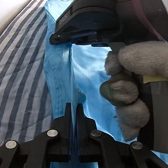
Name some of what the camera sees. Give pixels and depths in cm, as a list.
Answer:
- large light-blue pinstriped garment (59, 71): 13.9 cm

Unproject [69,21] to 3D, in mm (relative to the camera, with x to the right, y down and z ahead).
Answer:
(-12, -54, 105)

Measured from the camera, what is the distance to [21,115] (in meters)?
0.188

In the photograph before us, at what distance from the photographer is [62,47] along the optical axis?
0.490ft

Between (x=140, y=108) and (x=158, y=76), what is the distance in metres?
0.031

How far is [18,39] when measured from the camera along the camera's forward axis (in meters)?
0.257

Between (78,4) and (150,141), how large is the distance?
13.7 cm

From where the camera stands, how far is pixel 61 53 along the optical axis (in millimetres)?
146

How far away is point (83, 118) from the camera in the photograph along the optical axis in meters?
0.101

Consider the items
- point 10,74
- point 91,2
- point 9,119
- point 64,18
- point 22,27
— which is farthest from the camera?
point 22,27

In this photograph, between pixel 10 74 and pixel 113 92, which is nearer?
pixel 113 92

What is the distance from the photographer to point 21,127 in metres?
0.179

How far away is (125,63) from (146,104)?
42 millimetres

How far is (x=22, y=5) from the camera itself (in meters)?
0.355

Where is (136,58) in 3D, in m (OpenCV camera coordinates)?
(0.038, -0.018, 0.089)

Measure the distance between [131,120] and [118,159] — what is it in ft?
0.174

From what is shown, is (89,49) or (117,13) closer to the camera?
(117,13)

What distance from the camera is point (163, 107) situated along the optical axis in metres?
0.094
